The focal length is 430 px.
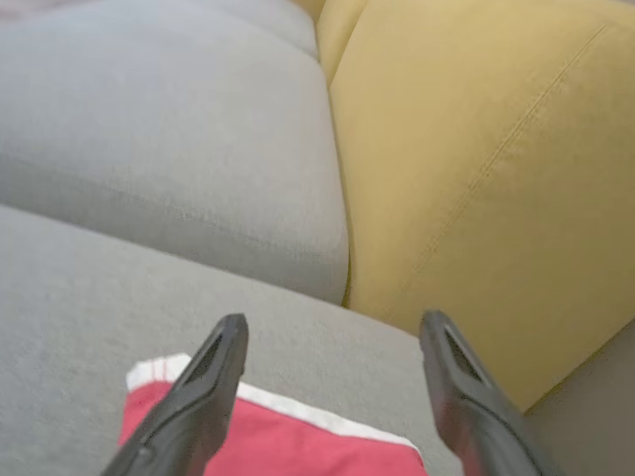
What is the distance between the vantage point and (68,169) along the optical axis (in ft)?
1.45

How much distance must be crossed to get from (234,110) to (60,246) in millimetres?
415

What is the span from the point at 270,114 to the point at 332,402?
556mm

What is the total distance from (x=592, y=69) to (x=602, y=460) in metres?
0.44

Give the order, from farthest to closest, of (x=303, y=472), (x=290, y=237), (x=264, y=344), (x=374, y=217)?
(x=374, y=217), (x=290, y=237), (x=264, y=344), (x=303, y=472)

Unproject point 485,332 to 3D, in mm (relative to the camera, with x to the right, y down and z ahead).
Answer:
(197, 111, 492)

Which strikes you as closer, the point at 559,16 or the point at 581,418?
the point at 559,16

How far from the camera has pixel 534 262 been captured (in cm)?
44.2

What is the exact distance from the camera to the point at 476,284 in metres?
0.46

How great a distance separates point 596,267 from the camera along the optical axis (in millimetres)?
446

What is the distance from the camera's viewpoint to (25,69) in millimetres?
515

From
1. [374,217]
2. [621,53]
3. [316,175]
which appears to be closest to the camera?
[621,53]

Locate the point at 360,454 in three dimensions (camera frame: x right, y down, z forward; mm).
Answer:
(21, 104, 196)

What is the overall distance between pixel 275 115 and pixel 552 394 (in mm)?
602

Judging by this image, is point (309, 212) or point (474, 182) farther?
point (309, 212)

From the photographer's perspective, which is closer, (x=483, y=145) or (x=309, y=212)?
(x=483, y=145)

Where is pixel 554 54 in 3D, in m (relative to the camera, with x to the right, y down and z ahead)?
(0.208, -0.160, 0.391)

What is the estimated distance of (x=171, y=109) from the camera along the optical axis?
57.3 cm

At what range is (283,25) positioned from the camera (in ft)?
5.32

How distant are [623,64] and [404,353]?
30.6 cm

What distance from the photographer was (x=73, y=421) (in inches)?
7.67

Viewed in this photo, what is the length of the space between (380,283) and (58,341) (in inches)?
13.93

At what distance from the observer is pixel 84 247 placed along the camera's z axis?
31.3 cm
